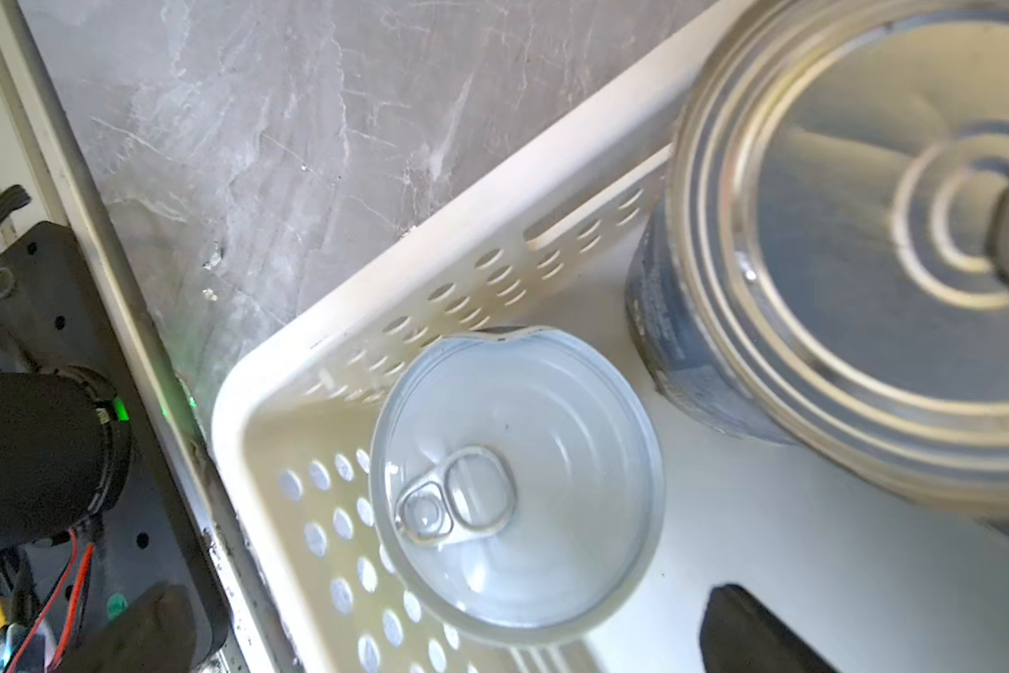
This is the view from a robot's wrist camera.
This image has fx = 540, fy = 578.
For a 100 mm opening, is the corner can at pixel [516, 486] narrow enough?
Yes.
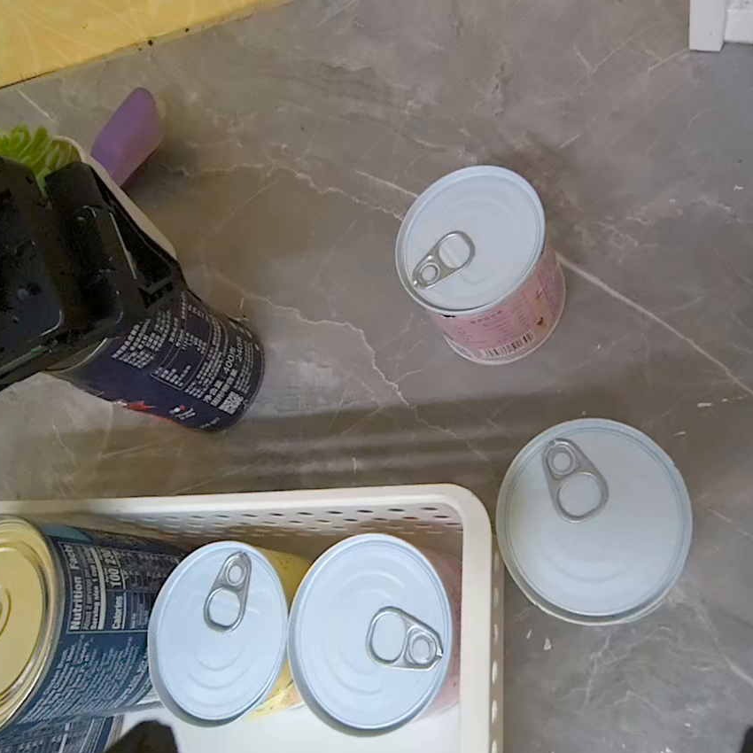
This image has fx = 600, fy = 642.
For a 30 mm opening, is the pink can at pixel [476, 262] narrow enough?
No.
